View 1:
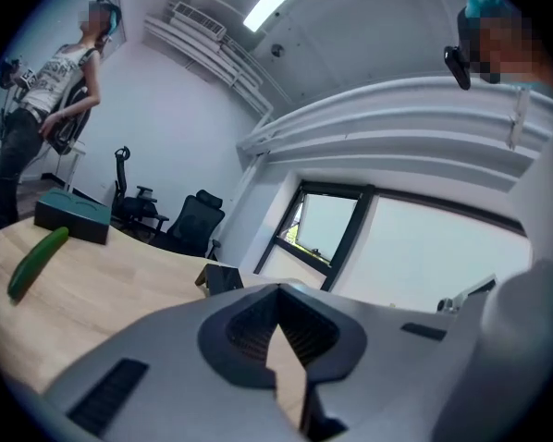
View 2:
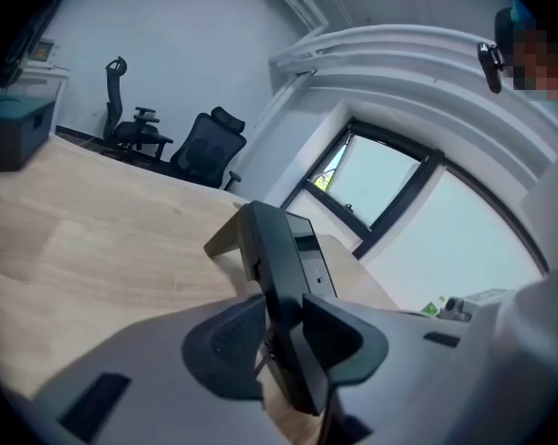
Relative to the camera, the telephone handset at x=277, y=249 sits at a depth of 11.3 centimetres.
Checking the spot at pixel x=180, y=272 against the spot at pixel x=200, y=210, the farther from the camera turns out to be the spot at pixel x=200, y=210.
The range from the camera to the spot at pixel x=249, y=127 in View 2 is 174.3 centimetres.
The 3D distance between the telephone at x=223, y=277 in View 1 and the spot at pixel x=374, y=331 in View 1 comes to 39.2 centimetres.
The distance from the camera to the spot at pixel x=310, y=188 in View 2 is 139.7 centimetres.
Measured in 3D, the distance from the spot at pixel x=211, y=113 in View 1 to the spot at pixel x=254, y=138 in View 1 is 94.1 centimetres.
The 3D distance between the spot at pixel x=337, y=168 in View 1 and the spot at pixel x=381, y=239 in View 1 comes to 73.0 centimetres.
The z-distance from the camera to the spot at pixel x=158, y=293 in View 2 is 9.4 centimetres.
